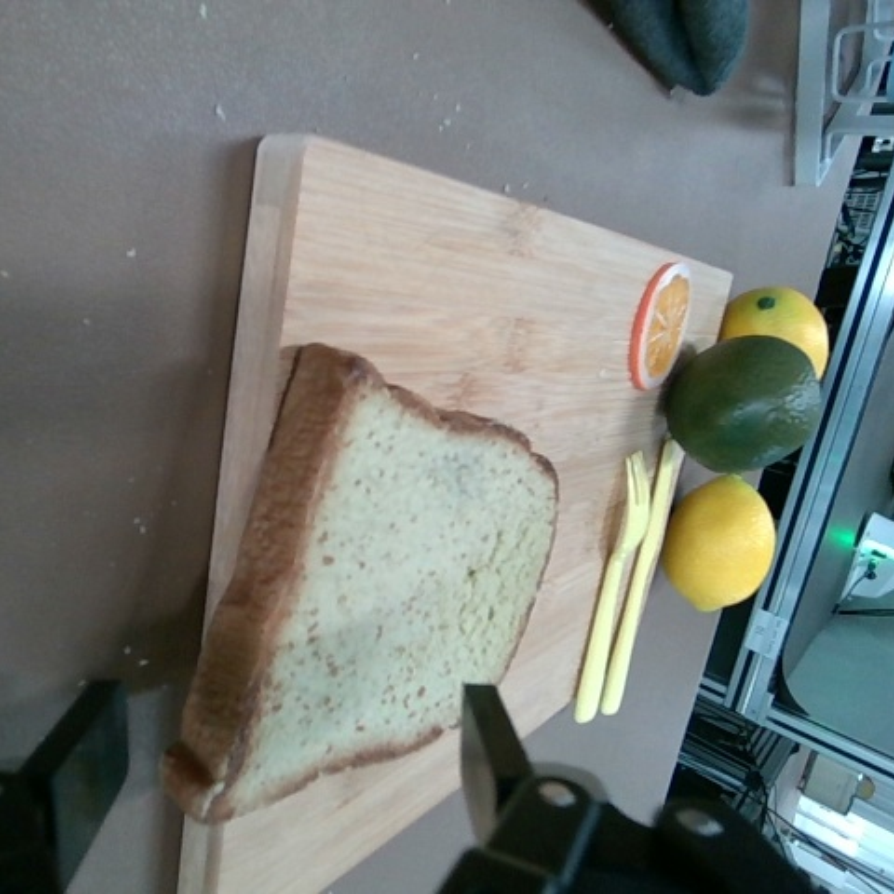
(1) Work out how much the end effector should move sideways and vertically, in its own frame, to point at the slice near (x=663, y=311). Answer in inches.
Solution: 6.1 right; 4.0 up
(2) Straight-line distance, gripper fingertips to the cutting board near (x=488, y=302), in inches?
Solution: 5.3
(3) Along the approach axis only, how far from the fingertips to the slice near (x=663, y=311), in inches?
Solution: 6.7
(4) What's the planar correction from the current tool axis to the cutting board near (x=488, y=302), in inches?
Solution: 2.2 right; 3.9 up
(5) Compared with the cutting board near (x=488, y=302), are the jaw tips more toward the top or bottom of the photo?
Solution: bottom
